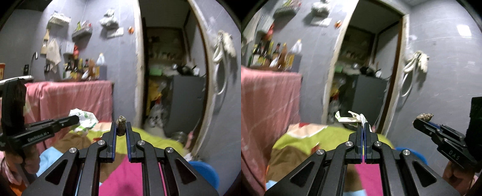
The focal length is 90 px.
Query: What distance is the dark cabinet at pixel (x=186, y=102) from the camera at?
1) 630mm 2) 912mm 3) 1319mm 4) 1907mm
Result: 2)
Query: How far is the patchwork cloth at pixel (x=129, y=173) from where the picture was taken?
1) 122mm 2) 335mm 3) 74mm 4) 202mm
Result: 4)
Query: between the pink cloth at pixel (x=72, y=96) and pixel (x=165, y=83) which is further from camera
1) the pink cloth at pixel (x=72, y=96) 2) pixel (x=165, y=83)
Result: 2)
